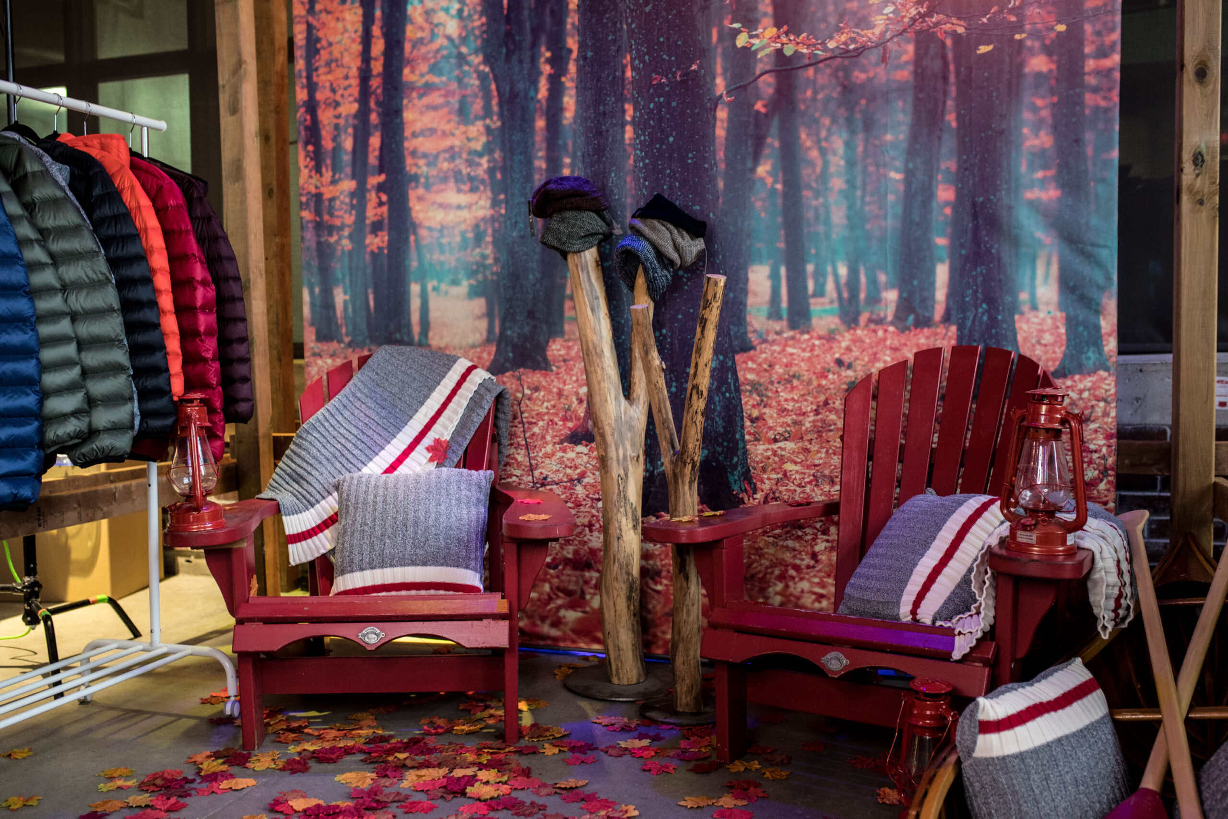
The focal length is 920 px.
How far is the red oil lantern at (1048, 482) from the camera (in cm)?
189.9
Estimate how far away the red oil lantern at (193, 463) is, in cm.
245.5
